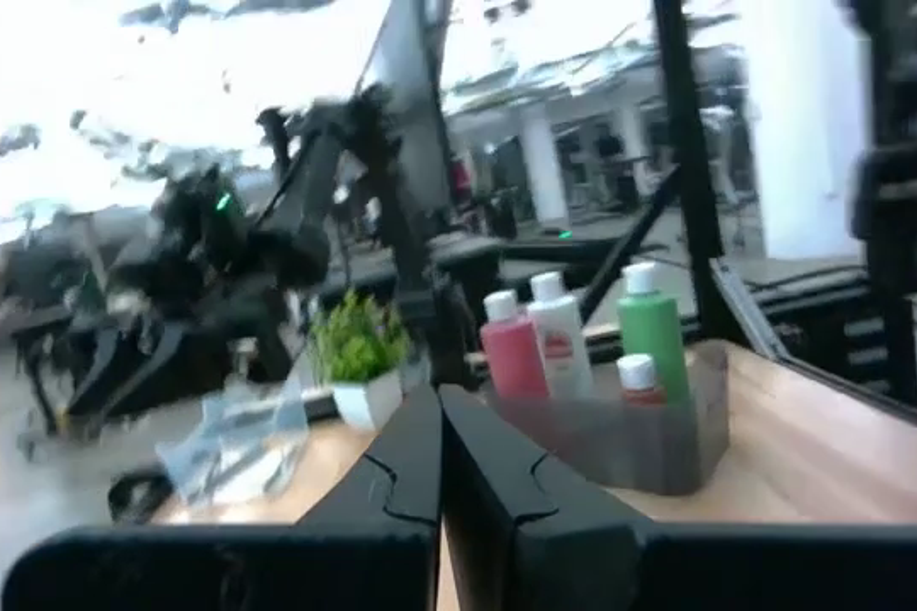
(1) I need to center on the dark grey holder seen at (644, 448). Shift left or right?
Solution: Right.
(2) For the hand to aim right at the dark grey holder seen at (644, 448), up or down according to its camera?
Solution: Down.
(3) How far is the dark grey holder seen at (644, 448) from where the picture was taken?
Solution: 0.430 m.
